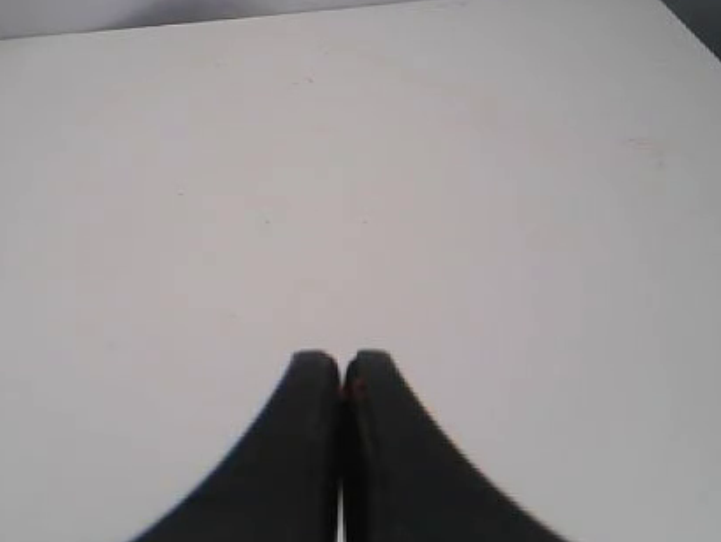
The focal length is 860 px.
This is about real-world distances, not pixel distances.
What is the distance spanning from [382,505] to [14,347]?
0.358 metres

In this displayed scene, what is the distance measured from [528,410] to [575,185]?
0.554 ft

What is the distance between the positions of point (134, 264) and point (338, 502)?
1.163ft

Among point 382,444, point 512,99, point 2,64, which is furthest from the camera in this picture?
point 2,64

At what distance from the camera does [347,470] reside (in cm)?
10.5

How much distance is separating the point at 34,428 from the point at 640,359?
253 millimetres

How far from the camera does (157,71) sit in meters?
0.630

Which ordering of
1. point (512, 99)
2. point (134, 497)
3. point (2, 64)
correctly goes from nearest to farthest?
point (134, 497) < point (512, 99) < point (2, 64)

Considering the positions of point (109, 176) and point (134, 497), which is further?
point (109, 176)

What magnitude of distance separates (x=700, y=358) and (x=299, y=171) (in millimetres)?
241

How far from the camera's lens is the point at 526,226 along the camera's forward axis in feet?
1.473

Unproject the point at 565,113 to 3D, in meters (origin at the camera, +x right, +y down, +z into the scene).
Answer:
(0.127, -0.098, 0.540)

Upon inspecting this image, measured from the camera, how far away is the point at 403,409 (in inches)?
3.92

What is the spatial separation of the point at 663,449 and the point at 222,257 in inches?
8.89

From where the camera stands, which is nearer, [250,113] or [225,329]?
[225,329]

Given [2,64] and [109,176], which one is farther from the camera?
[2,64]

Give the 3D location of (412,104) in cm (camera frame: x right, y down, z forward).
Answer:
(3.4, -10.9, 56.3)

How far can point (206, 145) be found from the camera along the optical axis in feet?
1.759

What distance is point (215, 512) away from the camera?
0.076m

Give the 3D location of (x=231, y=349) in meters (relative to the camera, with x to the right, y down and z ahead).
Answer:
(-0.058, 0.035, 0.389)

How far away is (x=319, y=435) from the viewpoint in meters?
0.093

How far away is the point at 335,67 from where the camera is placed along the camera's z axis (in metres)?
0.615

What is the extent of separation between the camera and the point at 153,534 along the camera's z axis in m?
0.073
